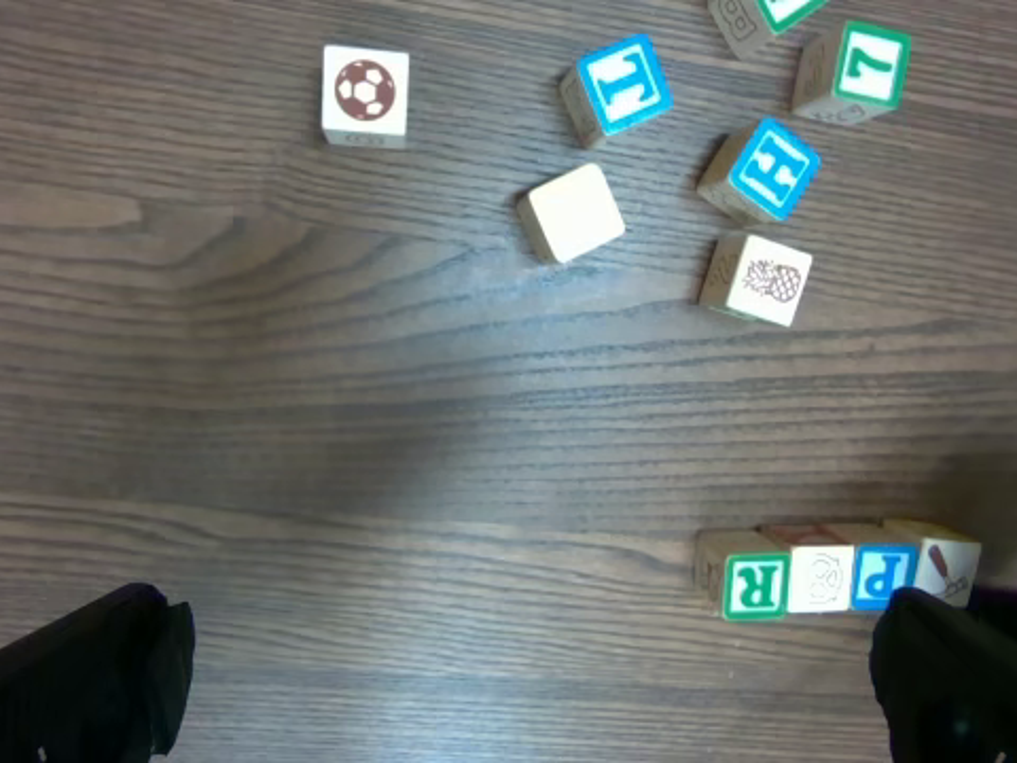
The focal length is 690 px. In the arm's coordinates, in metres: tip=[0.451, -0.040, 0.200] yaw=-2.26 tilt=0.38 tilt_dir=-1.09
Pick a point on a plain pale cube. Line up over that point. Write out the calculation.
Plain pale cube: at (568, 208)
Spot straight below the gripper: (431, 410)
Gap right in the picture ≈ 0.051 m
Gap up in the picture ≈ 0.082 m
Picture right, in the arm's axes = (cos(yaw), sin(yaw)) = (cos(-2.26), sin(-2.26)) = (-0.636, -0.772)
Picture up, in the arm's axes = (-sin(yaw), cos(yaw)) = (0.772, -0.636)
Move = gap right · picture right + gap up · picture up = 0.051 · (-0.636, -0.772) + 0.082 · (0.772, -0.636) = (0.031, -0.092) m
Target = tip + move = (0.451, -0.040) + (0.031, -0.092) = (0.482, -0.132) m
Distance to move = √(0.031² + (-0.092)²) = 0.097 m
Already lined up (within 0.02 m)? 0.097 ≥ 0.02, so no
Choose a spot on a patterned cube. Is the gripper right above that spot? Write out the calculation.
Patterned cube: at (615, 87)
Spot straight below the gripper: (431, 410)
Gap right in the picture ≈ 0.068 m
Gap up in the picture ≈ 0.127 m
Picture right, in the arm's axes = (cos(yaw), sin(yaw)) = (cos(-2.26), sin(-2.26)) = (-0.636, -0.772)
Picture up, in the arm's axes = (-sin(yaw), cos(yaw)) = (0.772, -0.636)
Move = gap right · picture right + gap up · picture up = 0.068 · (-0.636, -0.772) + 0.127 · (0.772, -0.636) = (0.055, -0.133) m
Target = tip + move = (0.451, -0.040) + (0.055, -0.133) = (0.506, -0.173) m
Distance to move = √(0.055² + (-0.133)²) = 0.144 m
Lined up (within 0.02 m)? 0.144 ≥ 0.02, so no
